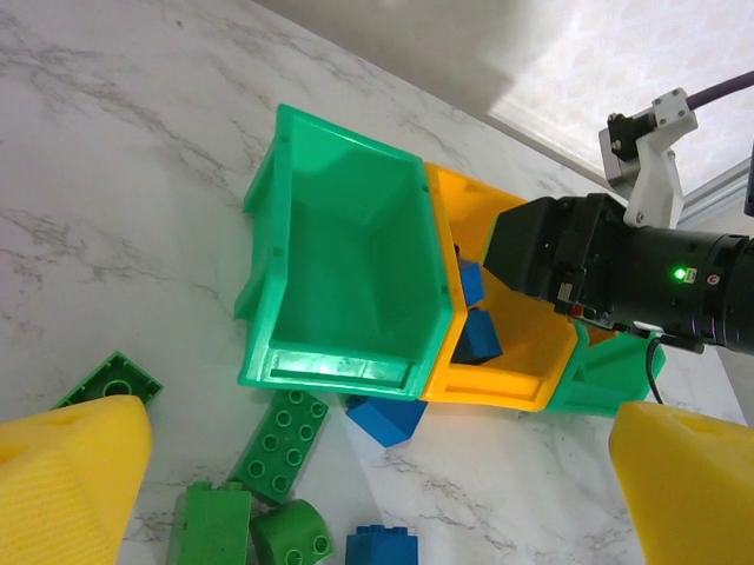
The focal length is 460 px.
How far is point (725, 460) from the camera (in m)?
0.07
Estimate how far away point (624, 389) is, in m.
0.42
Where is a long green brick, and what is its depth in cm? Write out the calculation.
Position in the image: (210, 518)
Edge pixels: (173, 521), (248, 527)
Apparent size = √((248 − 173)² + (527 − 521)²) = 75 px
Real size ≈ 3.7 cm
Depth = focal length × real size / apparent size = 460 × 3.7 / 75 = 22.7 cm
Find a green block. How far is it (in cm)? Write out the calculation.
Position in the image: (268, 465)
Edge pixels: (254, 493), (310, 395)
Apparent size = √((310 − 254)² + (493 − 395)²) = 113 px
Real size ≈ 6.3 cm
Depth = focal length × real size / apparent size = 460 × 6.3 / 113 = 25.6 cm
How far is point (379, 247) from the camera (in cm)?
38.3
